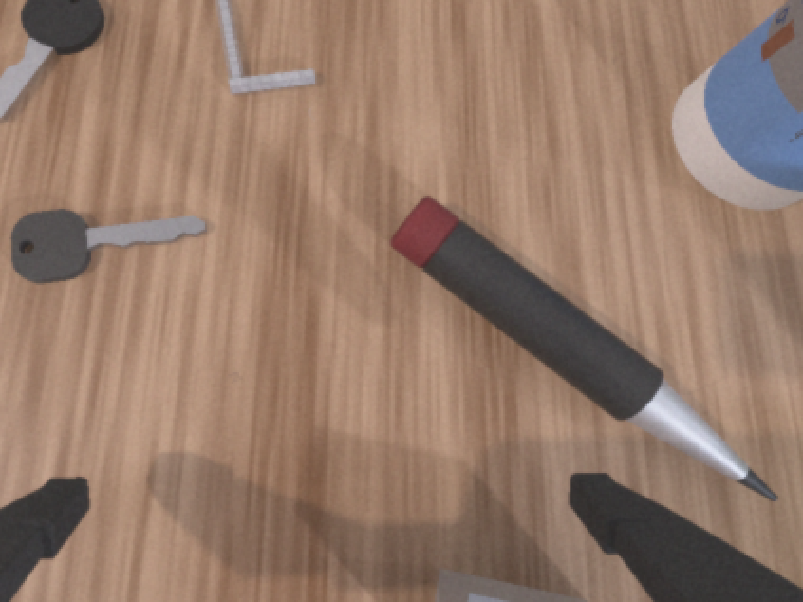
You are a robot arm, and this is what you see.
Distance from the end of the fingers to the key at (48,40), please. Give it in millimeters.
153
Along the approach vector, what's the offset from the TCP to the hex key at (228,23)? Give it in millimeters.
75
Please say if the key at (76,242) is on the left or right of the tool.
left
The key at (76,242) relative to the end effector axis, up/down, as seen from the wrist camera? Give it in millimeters. Positive means up.
50
Please report the up or down distance, in the wrist camera image, between the gripper's pointing line and the spot at (448,280). Give it in millimeters. Positive means up.
40
In which direction and by how much should the end effector translate sideways to align with the hex key at (228,23)? Give it in millimeters. Use signs: + is right.
-31
Does the spot at (448,280) appear on the left or right relative to the tool tip?
right
Is my end effector aligned on the marker at (560,335) inside 30 millimeters? (Y/N)
N
